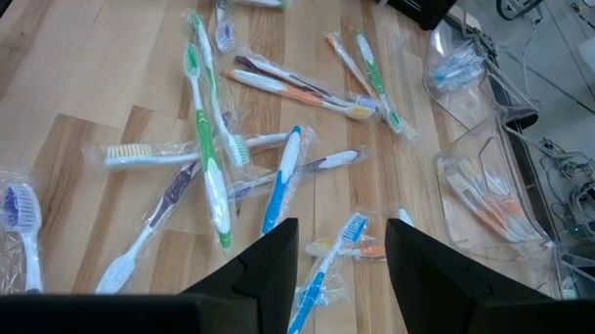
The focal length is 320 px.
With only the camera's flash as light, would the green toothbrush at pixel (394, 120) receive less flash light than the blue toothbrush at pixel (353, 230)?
yes
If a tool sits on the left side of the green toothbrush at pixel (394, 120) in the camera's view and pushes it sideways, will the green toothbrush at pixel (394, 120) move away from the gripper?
yes
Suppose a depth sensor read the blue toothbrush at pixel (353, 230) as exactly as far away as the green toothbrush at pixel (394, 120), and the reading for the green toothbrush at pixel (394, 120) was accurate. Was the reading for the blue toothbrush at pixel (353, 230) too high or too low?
too high
